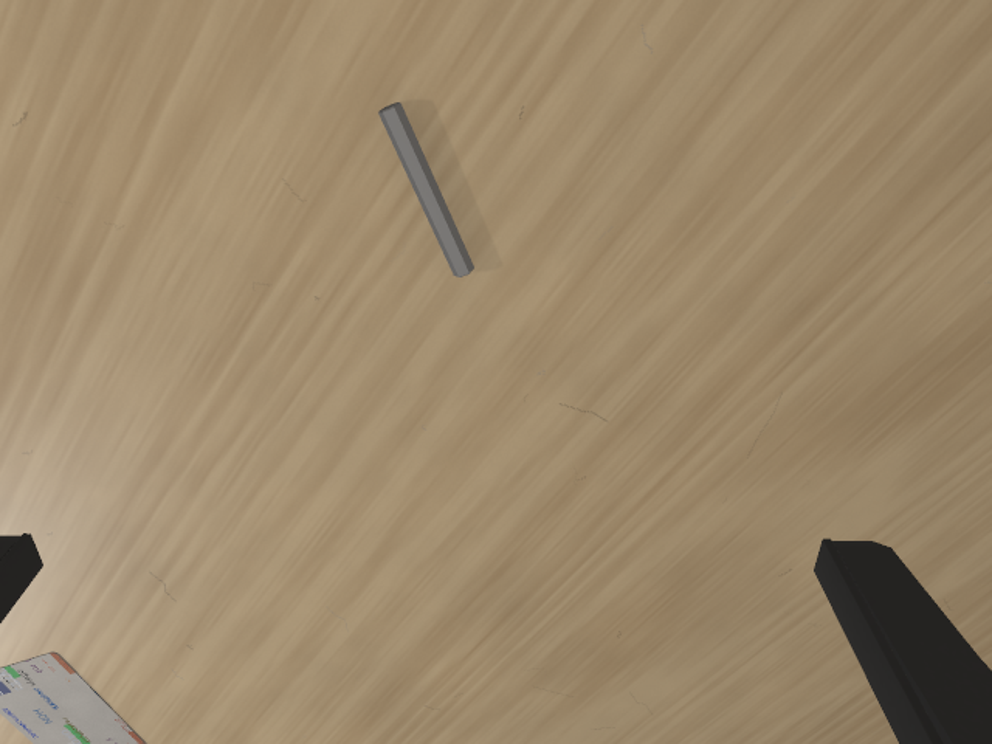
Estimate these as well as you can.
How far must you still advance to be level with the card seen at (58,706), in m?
Roughly 0.173 m.

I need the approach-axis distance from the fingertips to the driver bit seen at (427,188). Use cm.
Roughly 17.7 cm.

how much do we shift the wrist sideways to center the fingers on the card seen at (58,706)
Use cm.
Left: 21.9 cm.

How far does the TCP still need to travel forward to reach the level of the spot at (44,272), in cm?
Roughly 17.8 cm.

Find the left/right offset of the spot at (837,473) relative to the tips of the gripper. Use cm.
Right: 15.7 cm.

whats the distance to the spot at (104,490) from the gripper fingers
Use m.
Roughly 0.274 m.

